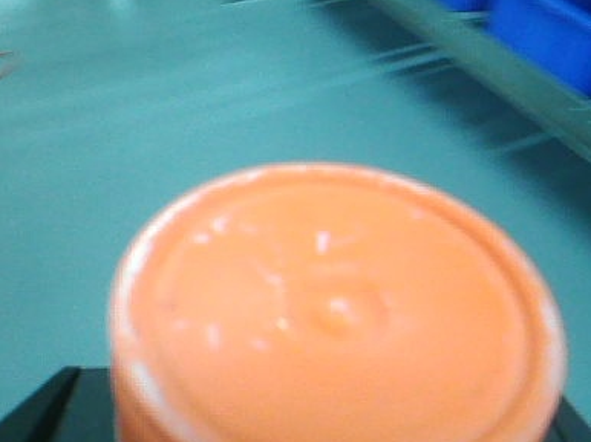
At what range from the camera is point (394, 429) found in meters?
0.081

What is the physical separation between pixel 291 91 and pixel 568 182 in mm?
893

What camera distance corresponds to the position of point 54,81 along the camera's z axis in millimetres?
2450

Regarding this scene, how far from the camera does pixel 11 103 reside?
7.629 ft

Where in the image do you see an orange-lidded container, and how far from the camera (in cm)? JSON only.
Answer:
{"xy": [337, 369], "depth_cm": 8.6}

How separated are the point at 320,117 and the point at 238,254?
7.205ft

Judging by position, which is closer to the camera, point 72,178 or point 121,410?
point 121,410

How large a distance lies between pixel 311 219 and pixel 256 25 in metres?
2.781

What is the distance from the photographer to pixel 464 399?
0.275ft

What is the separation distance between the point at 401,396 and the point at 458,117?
224.7 centimetres

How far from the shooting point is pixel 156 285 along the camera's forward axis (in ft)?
0.306

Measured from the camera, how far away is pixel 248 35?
2.726 meters

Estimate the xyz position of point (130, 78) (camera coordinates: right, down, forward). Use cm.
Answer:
(-53.9, -46.7, 245.9)

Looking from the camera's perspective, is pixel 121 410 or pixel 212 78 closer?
pixel 121 410

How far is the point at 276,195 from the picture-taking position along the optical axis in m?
0.105

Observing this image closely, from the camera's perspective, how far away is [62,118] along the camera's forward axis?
2.253m

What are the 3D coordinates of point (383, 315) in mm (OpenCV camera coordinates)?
(11, 11, 91)

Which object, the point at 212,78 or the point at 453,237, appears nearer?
the point at 453,237
